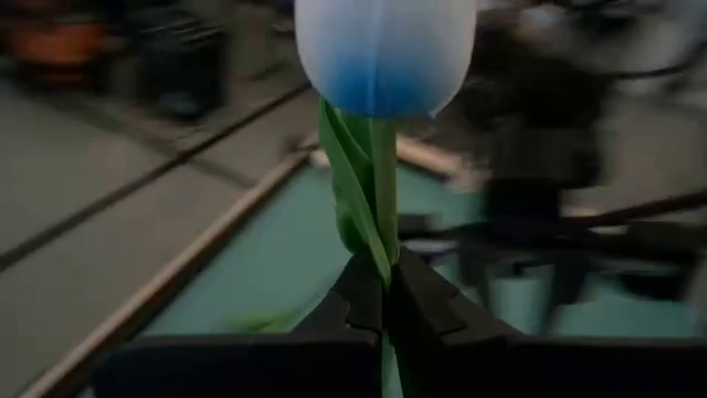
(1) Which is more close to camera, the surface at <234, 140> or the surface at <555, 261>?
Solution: the surface at <555, 261>
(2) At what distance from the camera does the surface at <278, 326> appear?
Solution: approximately 16.4in
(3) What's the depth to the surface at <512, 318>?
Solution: approximately 20.2in
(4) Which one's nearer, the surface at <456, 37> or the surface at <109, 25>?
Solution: the surface at <456, 37>
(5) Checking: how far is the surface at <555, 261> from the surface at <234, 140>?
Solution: approximately 95.0in
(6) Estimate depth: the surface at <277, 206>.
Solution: approximately 23.4in
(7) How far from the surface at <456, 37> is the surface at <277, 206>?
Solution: approximately 21.2in
